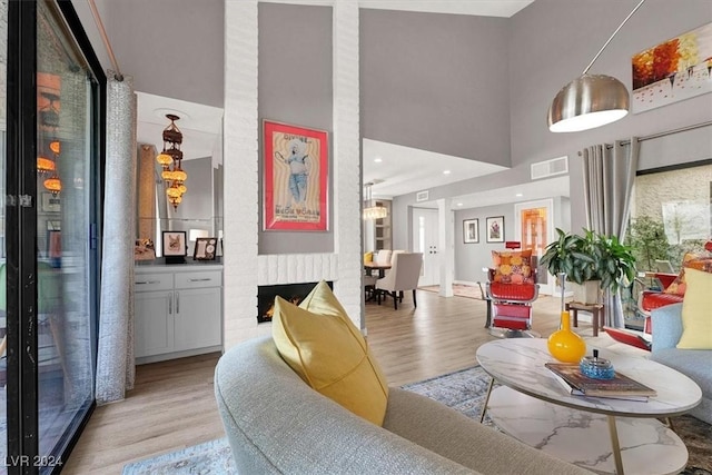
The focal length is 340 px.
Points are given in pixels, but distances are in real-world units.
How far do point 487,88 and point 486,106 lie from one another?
295mm

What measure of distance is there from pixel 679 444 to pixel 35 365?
2.68m

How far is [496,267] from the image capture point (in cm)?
430

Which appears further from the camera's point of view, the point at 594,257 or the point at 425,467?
the point at 594,257

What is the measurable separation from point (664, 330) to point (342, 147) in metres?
3.13

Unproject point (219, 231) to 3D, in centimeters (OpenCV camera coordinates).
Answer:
(-154, -6, 382)

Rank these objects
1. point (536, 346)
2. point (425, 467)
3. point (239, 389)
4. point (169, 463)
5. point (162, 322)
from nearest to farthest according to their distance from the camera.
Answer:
point (425, 467)
point (239, 389)
point (169, 463)
point (536, 346)
point (162, 322)

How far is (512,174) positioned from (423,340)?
3.38 metres

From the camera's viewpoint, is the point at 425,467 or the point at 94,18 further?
the point at 94,18

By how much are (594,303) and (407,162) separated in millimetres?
3076

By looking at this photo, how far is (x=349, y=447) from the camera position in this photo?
0.54 metres

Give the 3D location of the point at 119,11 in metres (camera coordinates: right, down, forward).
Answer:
(-1.92, -1.84, 2.75)

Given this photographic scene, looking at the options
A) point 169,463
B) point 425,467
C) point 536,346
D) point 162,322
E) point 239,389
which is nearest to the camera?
point 425,467

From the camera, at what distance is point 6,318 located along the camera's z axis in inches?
50.7

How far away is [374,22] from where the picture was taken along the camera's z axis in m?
4.22

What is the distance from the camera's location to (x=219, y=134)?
3721mm

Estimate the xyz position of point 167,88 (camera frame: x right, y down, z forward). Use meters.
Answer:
(-1.64, -1.30, 2.95)

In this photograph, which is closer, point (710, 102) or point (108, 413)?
point (108, 413)

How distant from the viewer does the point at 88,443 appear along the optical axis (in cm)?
183

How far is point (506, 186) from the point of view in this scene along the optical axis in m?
5.63

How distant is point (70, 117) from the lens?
6.40ft

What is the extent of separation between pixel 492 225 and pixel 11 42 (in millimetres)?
8619

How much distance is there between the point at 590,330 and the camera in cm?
422
